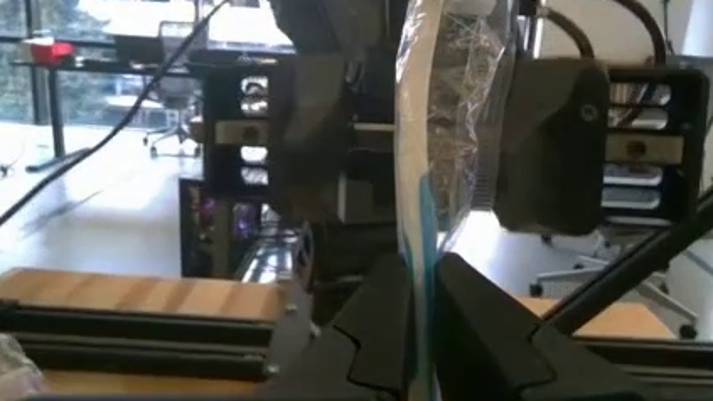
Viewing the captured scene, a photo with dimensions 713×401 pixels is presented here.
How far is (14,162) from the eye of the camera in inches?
150.53

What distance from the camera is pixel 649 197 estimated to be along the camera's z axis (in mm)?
193

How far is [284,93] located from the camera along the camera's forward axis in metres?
0.206

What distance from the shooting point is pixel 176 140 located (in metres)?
4.403

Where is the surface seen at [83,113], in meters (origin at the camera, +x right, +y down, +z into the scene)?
(-2.049, -0.655, 4.116)

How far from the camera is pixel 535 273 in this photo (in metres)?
2.701

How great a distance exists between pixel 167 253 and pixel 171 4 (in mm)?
2100

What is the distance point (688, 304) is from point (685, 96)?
2.602 m

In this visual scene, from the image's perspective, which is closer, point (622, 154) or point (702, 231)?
point (622, 154)

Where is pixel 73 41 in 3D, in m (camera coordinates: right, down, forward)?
(-1.924, -1.085, 3.699)

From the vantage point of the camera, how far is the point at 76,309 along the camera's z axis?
548 millimetres

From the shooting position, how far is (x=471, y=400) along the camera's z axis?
7.4cm

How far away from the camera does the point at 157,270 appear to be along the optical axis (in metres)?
2.589

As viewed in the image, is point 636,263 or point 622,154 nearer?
point 622,154

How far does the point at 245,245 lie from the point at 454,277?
6.794 ft

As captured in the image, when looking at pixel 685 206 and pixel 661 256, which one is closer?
pixel 685 206

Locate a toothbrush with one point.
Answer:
(415,86)

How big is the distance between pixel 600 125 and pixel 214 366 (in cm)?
40.0
